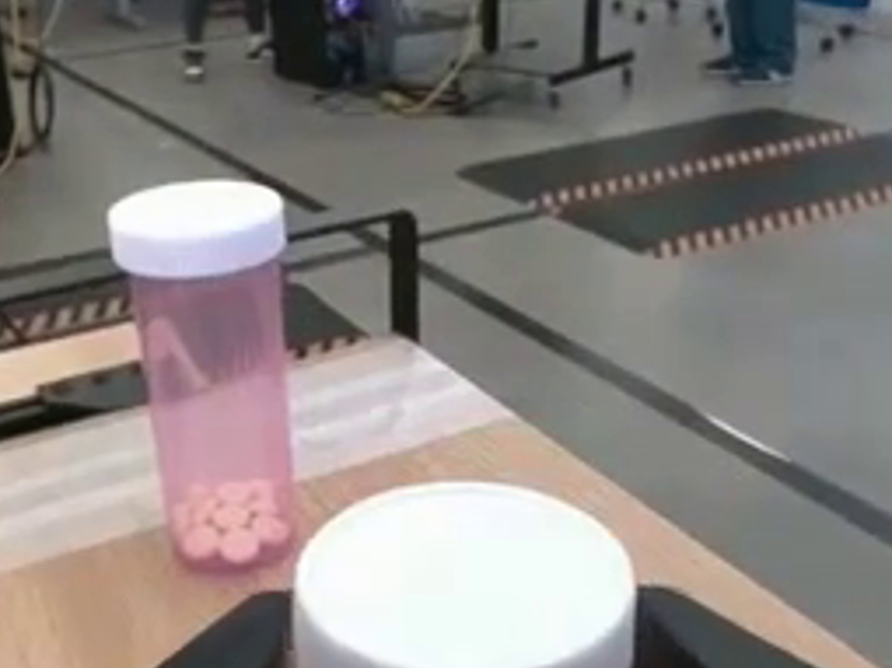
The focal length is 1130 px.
Viewed from the camera, which direction does the pink bottle at (197, 232) move if it trades places with the white cap at (463, 578): left or right? Answer in JSON. -> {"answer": "right"}
If the white cap at (463, 578) were perfectly sharp in this shot, would any blur on the pink bottle at (197, 232) come from it being in front of the focus or behind the focus? Answer in JSON. -> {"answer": "behind the focus"}
In a horizontally flipped copy of this photo, which side would the pink bottle at (197, 232) be on compared with the white cap at (463, 578), right or left? Answer in JSON. -> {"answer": "right"}
